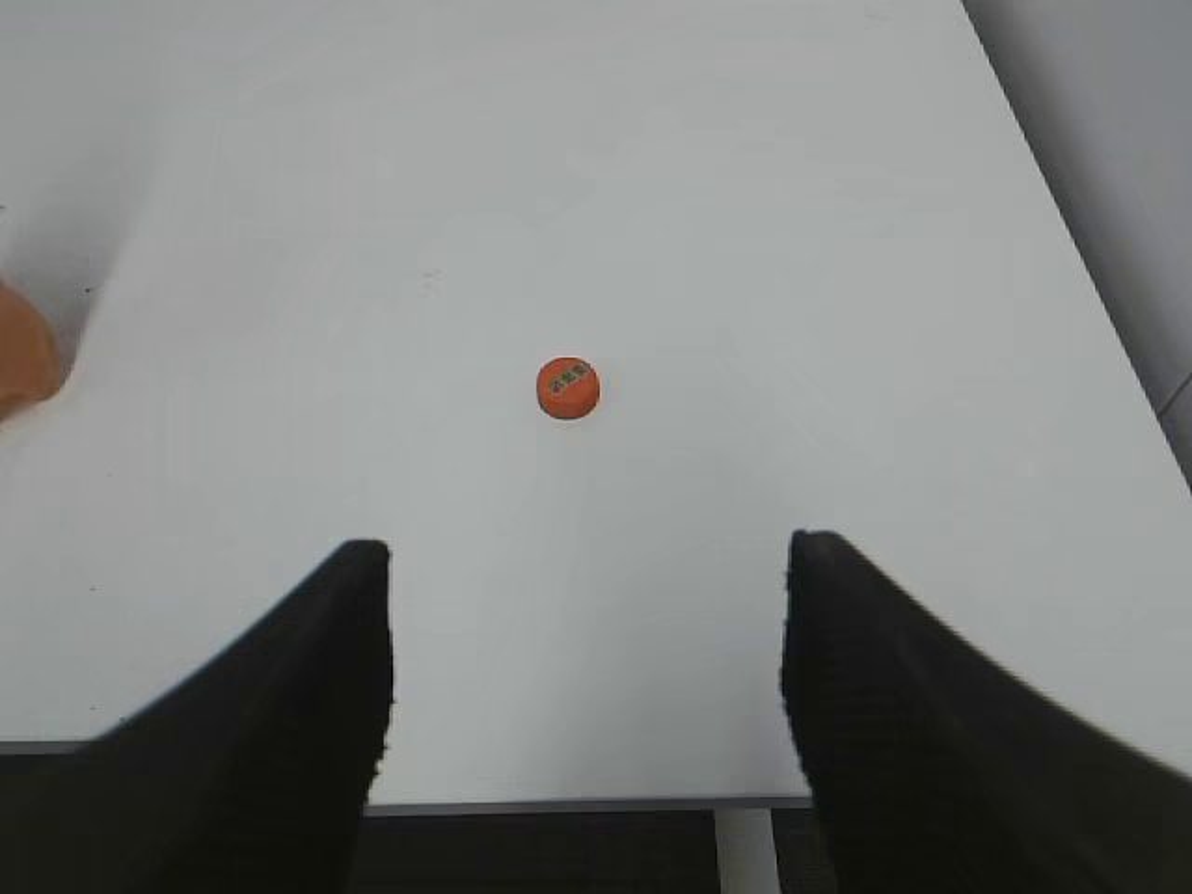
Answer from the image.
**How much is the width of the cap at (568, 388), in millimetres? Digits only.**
28

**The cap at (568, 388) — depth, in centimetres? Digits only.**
40.7

